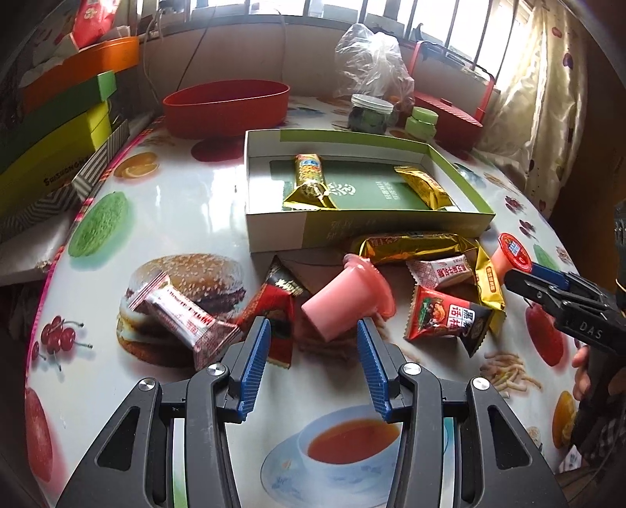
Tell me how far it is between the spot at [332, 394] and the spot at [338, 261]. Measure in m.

About 0.094 metres

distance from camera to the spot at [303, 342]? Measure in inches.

About 5.4 inches

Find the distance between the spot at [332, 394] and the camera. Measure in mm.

About 120 millimetres

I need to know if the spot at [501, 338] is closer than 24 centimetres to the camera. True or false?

True

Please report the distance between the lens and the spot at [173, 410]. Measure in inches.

About 2.4 inches

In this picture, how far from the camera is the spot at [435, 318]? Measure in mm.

About 136 millimetres

